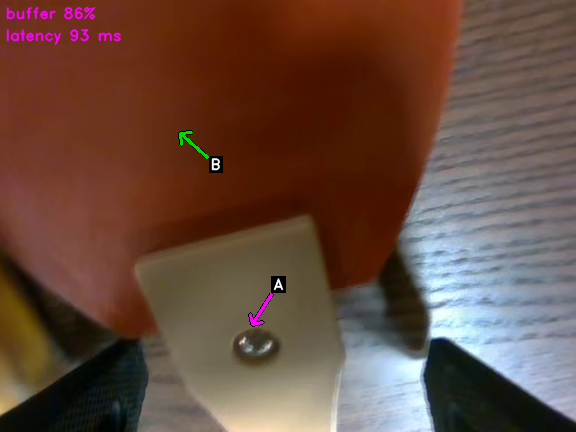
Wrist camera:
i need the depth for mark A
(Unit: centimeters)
7.2
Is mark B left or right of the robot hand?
left
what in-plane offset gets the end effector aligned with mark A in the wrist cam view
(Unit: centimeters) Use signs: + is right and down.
-0.5, -2.3
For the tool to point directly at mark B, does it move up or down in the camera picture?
up
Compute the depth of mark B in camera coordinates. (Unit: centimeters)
6.6
